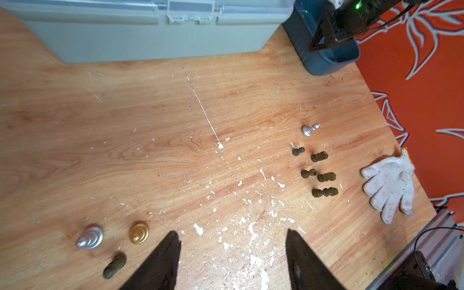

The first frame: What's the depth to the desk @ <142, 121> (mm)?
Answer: 298 mm
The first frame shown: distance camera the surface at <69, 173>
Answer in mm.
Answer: 246 mm
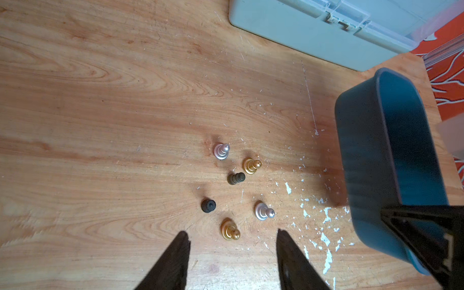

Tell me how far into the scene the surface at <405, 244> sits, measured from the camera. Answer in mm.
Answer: 188 mm
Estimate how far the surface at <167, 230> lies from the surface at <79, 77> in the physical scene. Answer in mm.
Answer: 244 mm
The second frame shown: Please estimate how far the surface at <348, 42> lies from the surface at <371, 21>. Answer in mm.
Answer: 50 mm
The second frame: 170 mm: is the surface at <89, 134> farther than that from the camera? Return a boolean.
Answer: true
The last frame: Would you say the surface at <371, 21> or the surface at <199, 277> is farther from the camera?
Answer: the surface at <371, 21>
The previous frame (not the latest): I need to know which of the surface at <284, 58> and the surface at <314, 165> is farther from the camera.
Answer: the surface at <284, 58>
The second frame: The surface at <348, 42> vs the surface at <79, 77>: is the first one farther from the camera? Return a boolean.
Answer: true
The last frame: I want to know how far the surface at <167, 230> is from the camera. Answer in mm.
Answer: 240 mm
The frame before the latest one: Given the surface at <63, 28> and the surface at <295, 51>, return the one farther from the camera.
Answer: the surface at <295, 51>
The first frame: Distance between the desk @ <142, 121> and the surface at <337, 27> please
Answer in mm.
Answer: 411 mm
